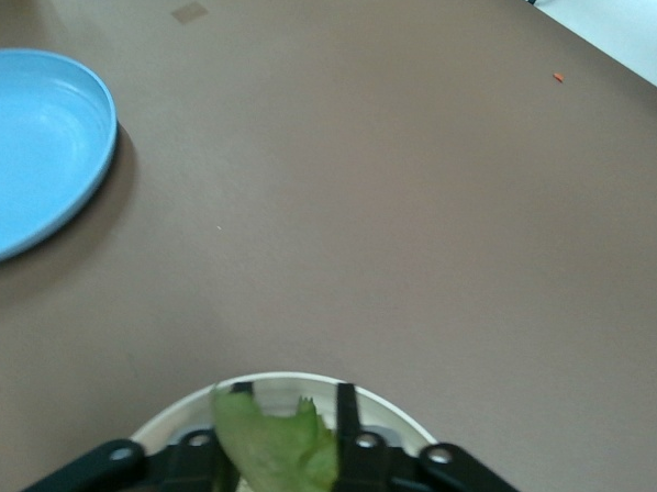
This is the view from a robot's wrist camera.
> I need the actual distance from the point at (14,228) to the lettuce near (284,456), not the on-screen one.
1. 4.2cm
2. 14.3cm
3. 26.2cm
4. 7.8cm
3
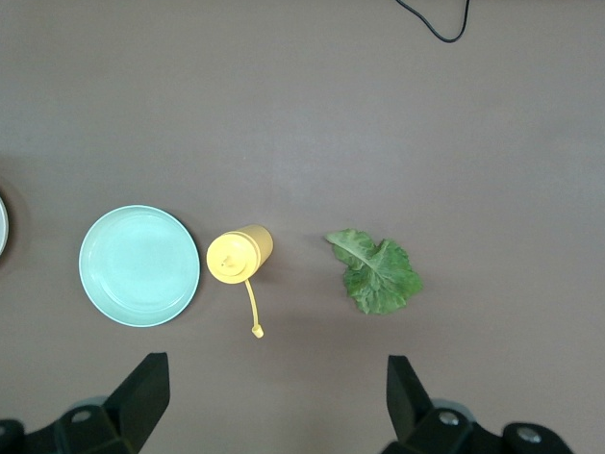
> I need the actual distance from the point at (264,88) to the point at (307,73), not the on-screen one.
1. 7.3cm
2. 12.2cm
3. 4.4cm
1
